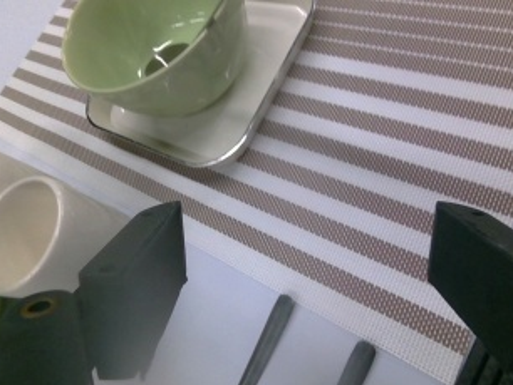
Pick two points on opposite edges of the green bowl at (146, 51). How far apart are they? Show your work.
Physical size ≈ 11.0 cm
Edge pixels: (62, 58), (240, 58)
Size in pixels = 240 - 62 = 178 px
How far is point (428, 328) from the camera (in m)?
0.167
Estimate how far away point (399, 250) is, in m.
0.183
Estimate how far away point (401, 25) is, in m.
0.229
